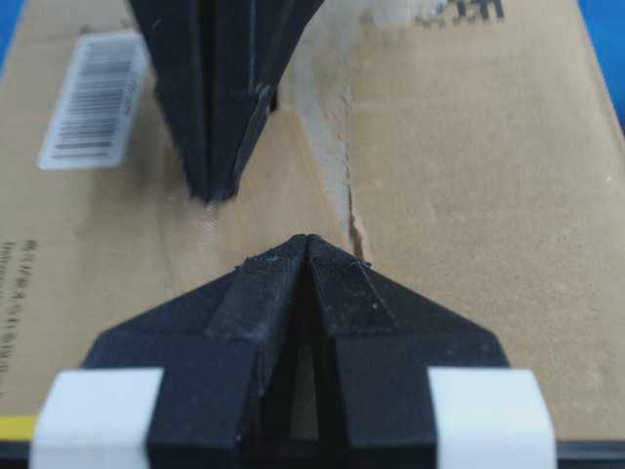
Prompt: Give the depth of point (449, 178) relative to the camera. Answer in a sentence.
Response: The estimated depth of point (449, 178) from the camera is 14.3 centimeters.

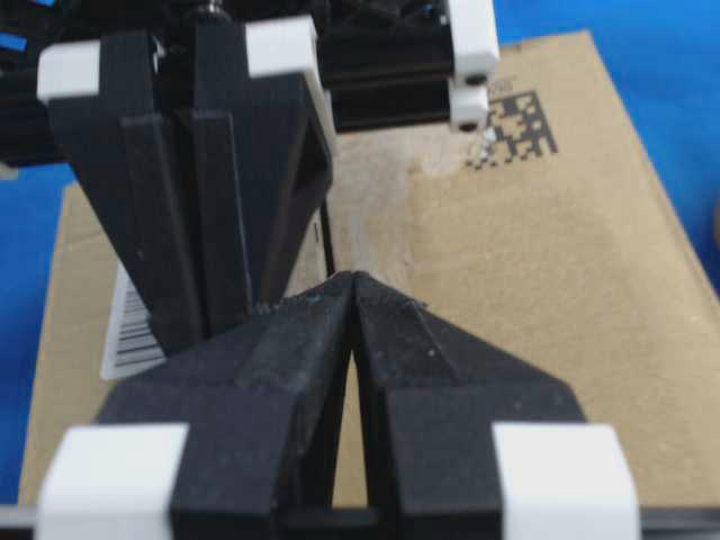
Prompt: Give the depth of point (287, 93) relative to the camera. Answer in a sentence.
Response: The estimated depth of point (287, 93) from the camera is 12.4 centimeters.

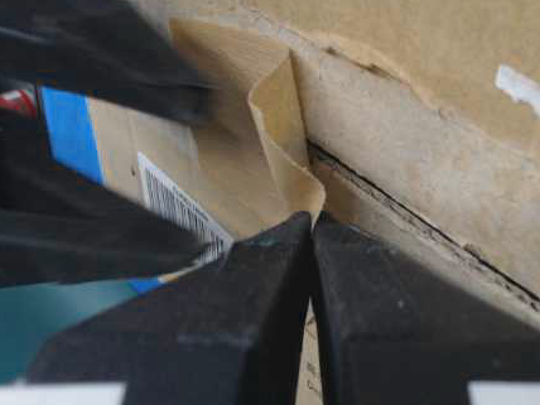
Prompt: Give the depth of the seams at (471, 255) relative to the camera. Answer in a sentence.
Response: The estimated depth of the seams at (471, 255) from the camera is 14.4 centimeters.

